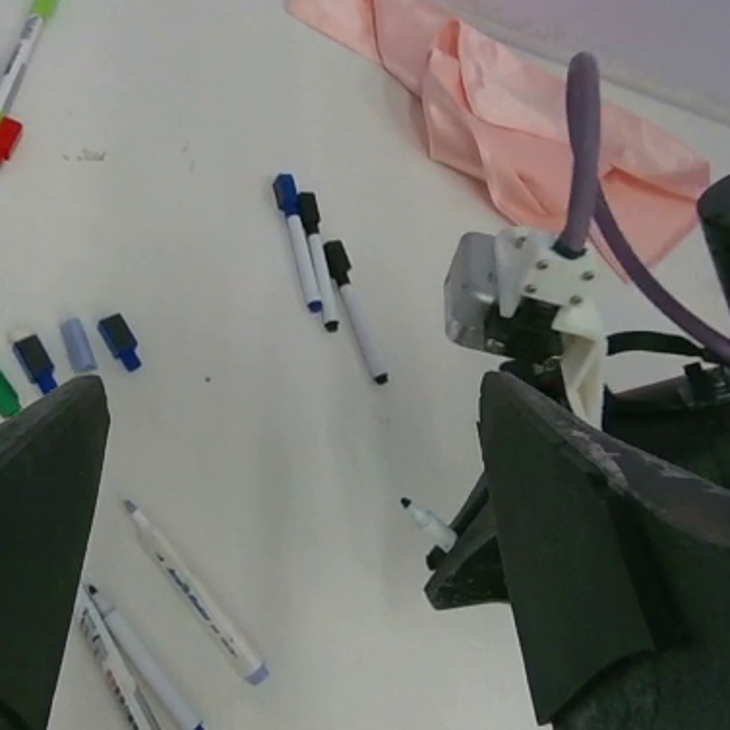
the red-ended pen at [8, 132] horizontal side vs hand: Left.
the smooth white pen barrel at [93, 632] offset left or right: Left: 95 millimeters.
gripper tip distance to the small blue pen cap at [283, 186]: 389 millimeters.
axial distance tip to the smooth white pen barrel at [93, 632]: 22 millimeters.
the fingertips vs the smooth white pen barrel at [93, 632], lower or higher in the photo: Higher.
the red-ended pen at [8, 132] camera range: 463 millimeters.
